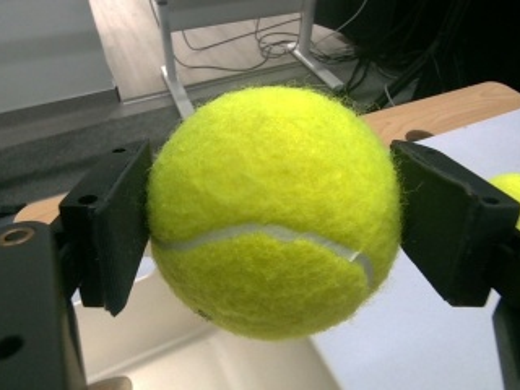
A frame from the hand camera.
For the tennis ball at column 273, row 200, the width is 7 cm.
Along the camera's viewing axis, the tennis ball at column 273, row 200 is 8 cm out.
